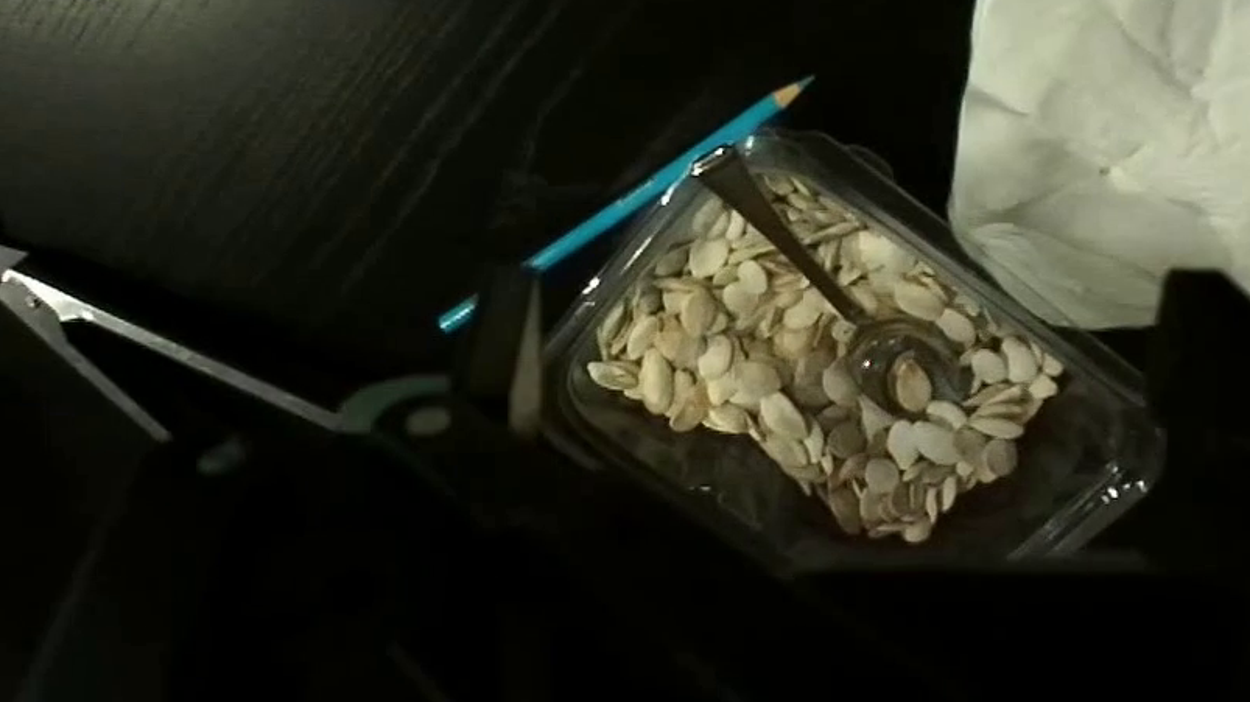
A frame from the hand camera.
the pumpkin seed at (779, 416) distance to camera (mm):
420
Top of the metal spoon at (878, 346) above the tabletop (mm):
77
